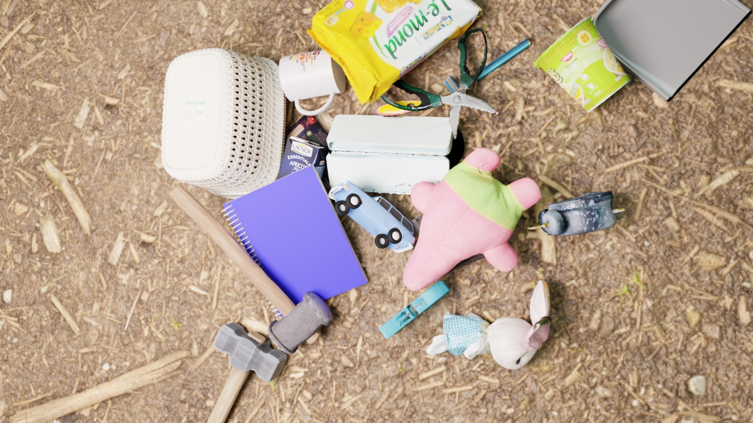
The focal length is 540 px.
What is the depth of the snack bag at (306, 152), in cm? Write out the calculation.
Edge pixels: (314, 116), (278, 178)
Actual span ≈ 12.1 cm
Span in the image = sqrt((314 - 278)^2 + (178 - 116)^2) = 72 px
Depth = focal length * actual span / span in the image = 540 * 12.1 / 72 = 90.8 cm
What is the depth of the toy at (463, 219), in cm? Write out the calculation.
Edge pixels: (404, 284), (538, 185)
Actual span ≈ 24.2 cm
Span in the image = sqrt((538 - 404)^2 + (284 - 185)^2) = 167 px
Depth = focal length * actual span / span in the image = 540 * 24.2 / 167 = 78.3 cm
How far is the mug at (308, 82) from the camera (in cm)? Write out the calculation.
Edge pixels: (279, 80), (346, 80)
Actual span ≈ 11.0 cm
Span in the image = 346 - 279 = 67 px
Depth = focal length * actual span / span in the image = 540 * 11.0 / 67 = 88.7 cm
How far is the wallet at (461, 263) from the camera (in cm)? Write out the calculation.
Edge pixels: (412, 219), (477, 260)
Actual span ≈ 11.9 cm
Span in the image = sqrt((477 - 412)^2 + (260 - 219)^2) = 77 px
Depth = focal length * actual span / span in the image = 540 * 11.9 / 77 = 83.5 cm
